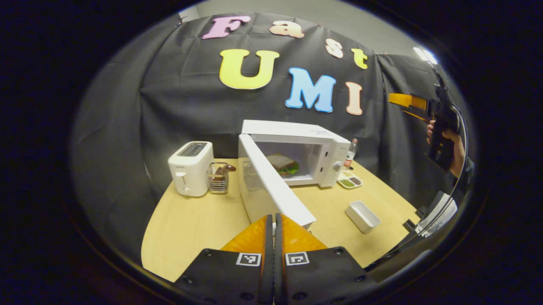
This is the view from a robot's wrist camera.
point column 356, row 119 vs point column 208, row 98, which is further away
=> point column 356, row 119
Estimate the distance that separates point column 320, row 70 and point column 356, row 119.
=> approximately 52.7cm
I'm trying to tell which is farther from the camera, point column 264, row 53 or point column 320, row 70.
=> point column 320, row 70
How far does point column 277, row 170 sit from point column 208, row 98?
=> approximately 56.9cm
